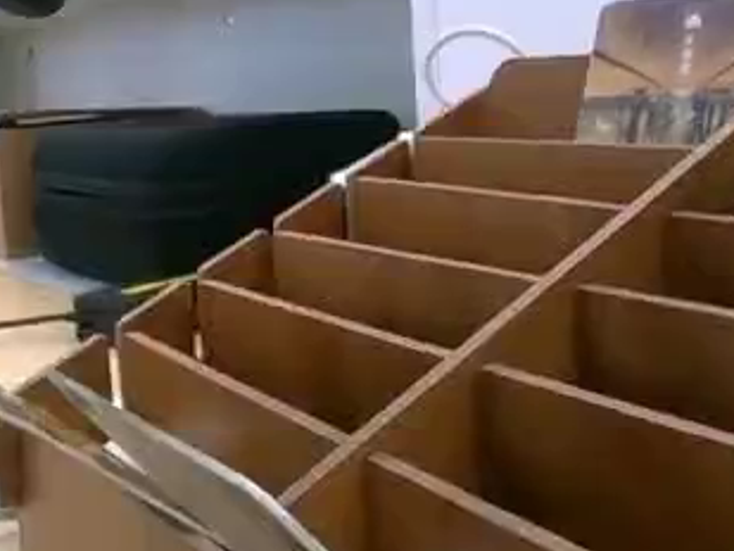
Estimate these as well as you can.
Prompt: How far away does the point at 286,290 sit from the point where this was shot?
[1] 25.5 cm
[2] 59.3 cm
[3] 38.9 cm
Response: [1]

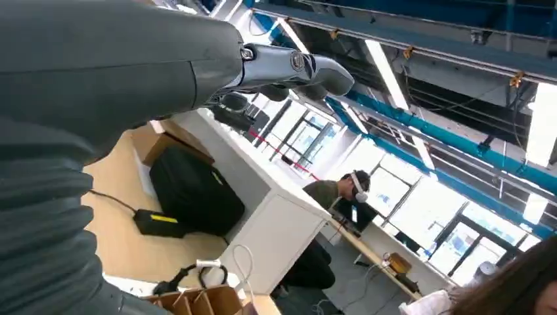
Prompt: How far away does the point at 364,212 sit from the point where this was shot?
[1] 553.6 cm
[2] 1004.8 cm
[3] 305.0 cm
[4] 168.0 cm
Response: [3]

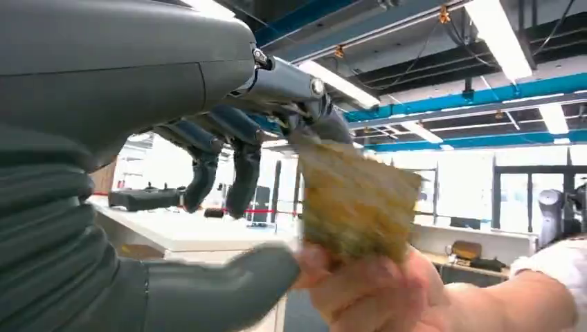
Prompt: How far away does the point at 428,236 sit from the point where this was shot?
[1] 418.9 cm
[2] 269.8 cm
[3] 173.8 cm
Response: [2]

